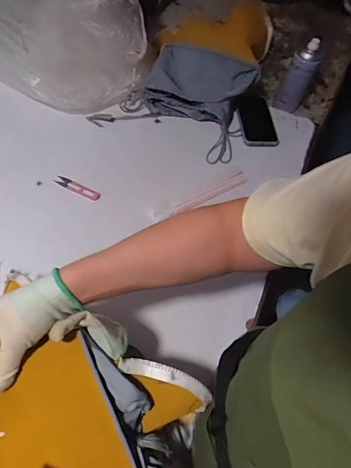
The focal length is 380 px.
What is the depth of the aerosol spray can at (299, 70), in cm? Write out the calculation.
Opposite edges: (317, 37), (283, 111)
Actual size across the view ≈ 20.1 cm
Apparent size = sqrt((317 - 283)^2 + (111 - 37)^2) = 81 px
Distance from the camera = focal length * actual size / apparent size = 380 * 20.1 / 81 = 94.3 cm
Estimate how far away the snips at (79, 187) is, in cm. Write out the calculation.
Opposite edges: (55, 178), (99, 198)
Actual size across the view ≈ 9.9 cm
Apparent size = sqrt((99 - 55)^2 + (198 - 178)^2) = 48 px
Distance from the camera = focal length * actual size / apparent size = 380 * 9.9 / 48 = 78.4 cm
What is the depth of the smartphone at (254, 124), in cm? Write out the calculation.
Opposite edges: (247, 95), (262, 146)
Actual size across the view ≈ 12.2 cm
Apparent size = sqrt((262 - 247)^2 + (146 - 95)^2) = 53 px
Distance from the camera = focal length * actual size / apparent size = 380 * 12.2 / 53 = 87.5 cm
